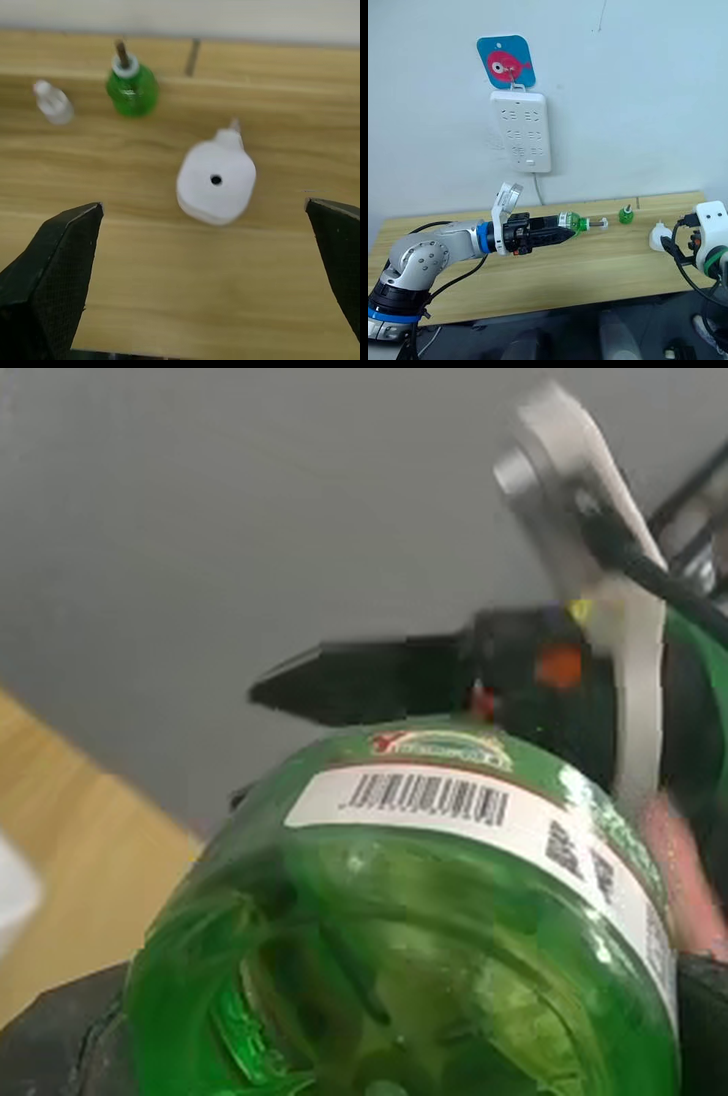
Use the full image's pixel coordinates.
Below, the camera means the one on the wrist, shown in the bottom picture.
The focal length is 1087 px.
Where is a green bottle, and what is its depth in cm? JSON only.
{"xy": [407, 1042], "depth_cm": 9.0}
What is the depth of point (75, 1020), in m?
0.09
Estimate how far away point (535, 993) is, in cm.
8.2
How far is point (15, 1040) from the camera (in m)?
0.08
